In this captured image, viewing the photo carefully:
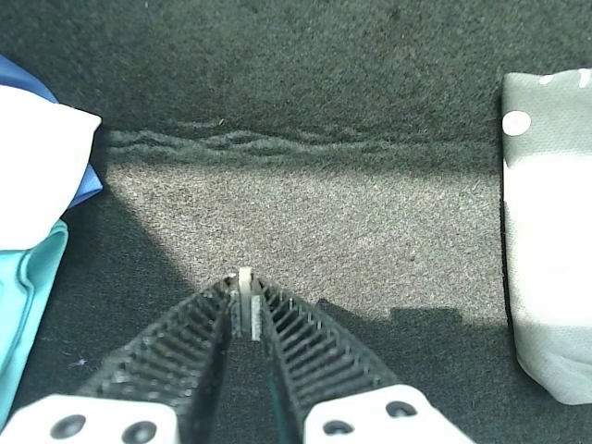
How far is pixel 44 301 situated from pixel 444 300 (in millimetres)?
194

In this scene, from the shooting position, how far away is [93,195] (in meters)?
0.197

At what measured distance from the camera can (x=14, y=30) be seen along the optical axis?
0.588 feet

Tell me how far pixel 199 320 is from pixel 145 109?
0.114m

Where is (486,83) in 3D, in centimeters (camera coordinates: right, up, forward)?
(8.8, 5.8, 18.7)

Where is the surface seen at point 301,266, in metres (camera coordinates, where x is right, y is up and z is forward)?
(0.007, -0.025, 0.206)

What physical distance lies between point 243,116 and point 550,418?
0.226m

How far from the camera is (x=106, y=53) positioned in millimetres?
182

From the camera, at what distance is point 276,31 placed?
181 millimetres

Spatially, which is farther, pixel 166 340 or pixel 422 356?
pixel 422 356

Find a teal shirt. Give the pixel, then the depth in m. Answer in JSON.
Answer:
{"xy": [23, 306], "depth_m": 0.195}

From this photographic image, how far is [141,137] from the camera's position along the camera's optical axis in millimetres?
191

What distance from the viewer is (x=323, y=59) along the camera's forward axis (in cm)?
18.4

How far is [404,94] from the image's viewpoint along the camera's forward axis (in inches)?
7.39

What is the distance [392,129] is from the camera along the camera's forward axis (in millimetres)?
191

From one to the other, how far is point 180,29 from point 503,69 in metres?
0.141

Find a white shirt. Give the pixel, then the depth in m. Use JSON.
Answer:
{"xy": [36, 177], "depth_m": 0.170}

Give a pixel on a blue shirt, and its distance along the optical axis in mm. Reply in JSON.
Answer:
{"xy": [83, 184], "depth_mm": 183}

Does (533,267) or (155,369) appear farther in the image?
(533,267)
